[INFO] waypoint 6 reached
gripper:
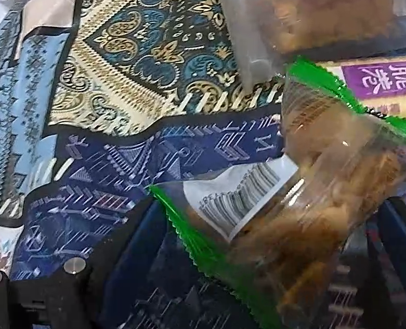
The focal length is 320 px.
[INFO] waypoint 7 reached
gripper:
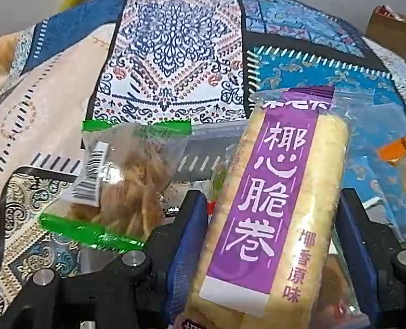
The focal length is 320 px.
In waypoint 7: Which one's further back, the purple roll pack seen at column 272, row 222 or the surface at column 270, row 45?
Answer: The surface at column 270, row 45.
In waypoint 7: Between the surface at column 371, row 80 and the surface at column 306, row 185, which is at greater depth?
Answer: The surface at column 371, row 80.
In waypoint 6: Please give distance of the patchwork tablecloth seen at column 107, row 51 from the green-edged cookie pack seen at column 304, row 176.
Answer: 18 centimetres.
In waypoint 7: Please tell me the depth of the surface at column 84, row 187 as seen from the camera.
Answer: 16 centimetres.
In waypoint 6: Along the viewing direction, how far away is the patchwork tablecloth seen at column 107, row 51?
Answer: 22 centimetres.
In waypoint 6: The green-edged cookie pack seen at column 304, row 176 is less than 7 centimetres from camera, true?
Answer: No.
